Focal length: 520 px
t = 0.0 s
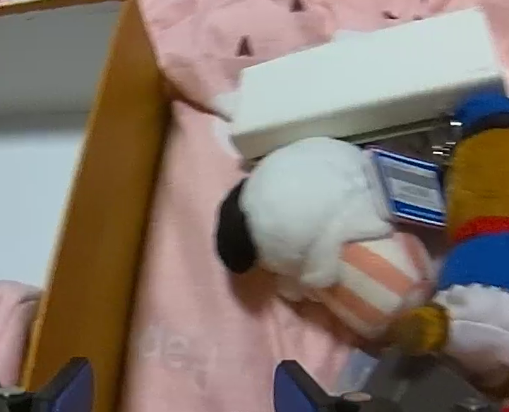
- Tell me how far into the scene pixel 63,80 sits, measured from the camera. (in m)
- 0.369 metres
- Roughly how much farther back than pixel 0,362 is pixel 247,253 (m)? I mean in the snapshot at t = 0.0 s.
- 0.040 metres
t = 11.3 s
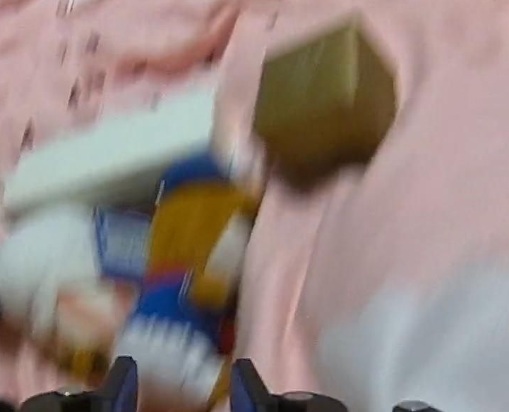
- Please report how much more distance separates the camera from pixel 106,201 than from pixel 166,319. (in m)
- 0.085 metres
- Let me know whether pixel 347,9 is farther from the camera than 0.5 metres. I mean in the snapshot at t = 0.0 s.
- No
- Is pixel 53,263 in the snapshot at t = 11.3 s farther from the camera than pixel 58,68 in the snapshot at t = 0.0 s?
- No
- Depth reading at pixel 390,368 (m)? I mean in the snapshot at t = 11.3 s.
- 0.145 metres
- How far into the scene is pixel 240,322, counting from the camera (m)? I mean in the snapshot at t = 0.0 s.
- 0.276 metres
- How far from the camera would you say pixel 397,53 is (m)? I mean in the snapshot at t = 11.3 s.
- 0.286 metres
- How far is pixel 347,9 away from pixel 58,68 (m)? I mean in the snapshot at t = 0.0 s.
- 0.206 metres
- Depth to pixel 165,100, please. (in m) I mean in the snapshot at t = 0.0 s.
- 0.368 metres
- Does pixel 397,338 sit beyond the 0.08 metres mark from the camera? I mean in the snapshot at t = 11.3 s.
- Yes
